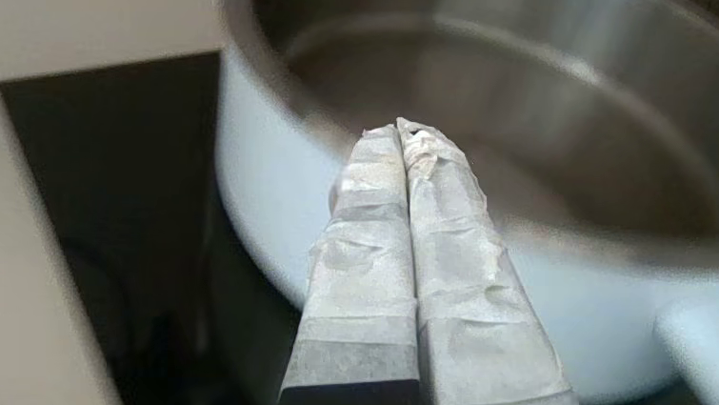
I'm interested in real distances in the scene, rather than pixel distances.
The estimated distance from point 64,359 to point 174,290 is 0.06 meters.
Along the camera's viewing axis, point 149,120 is 0.38 meters out.
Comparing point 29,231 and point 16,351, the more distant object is point 29,231.
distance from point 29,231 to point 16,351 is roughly 0.07 meters
